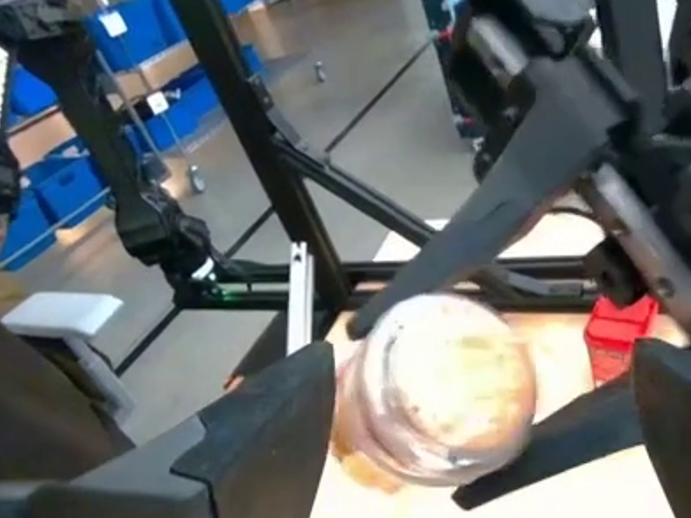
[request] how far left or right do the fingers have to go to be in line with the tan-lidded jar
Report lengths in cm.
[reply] Left by 0.8 centimeters.
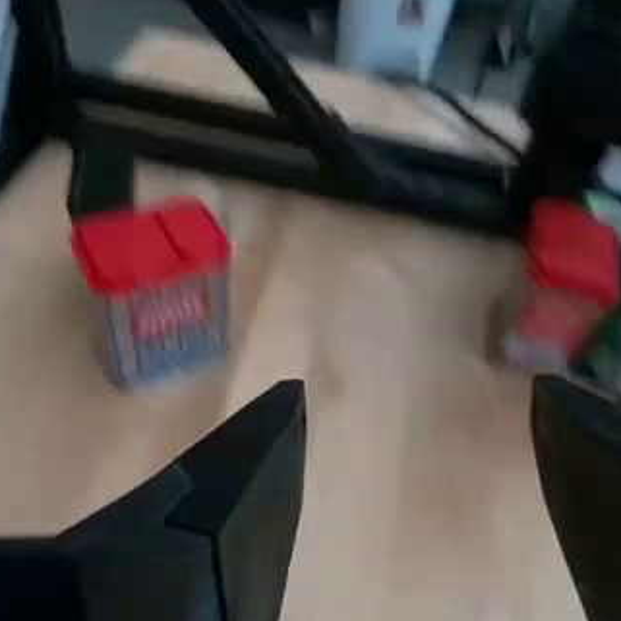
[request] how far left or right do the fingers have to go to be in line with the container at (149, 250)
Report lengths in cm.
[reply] Left by 10.3 centimeters.
